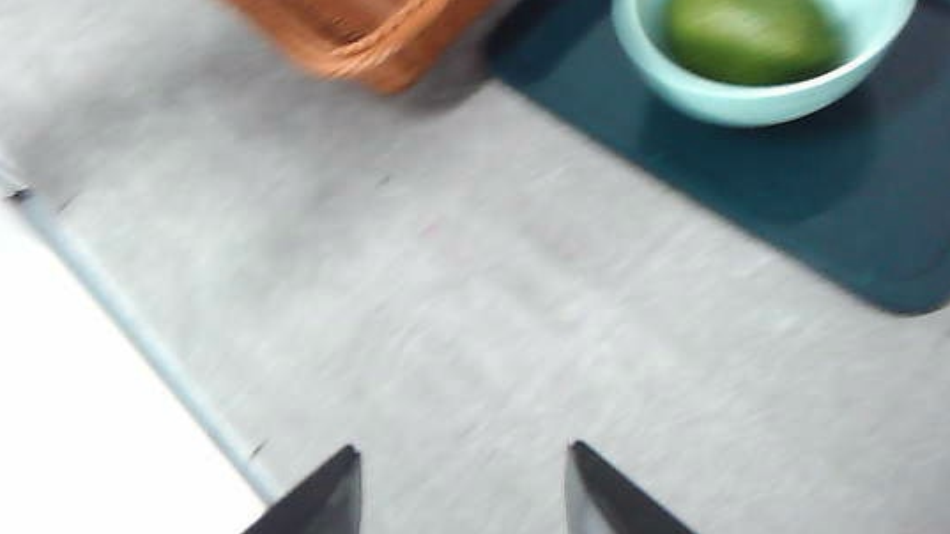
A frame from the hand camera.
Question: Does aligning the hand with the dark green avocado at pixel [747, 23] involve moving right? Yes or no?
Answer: Yes.

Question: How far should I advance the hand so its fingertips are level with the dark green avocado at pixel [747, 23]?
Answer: 10.4 inches.

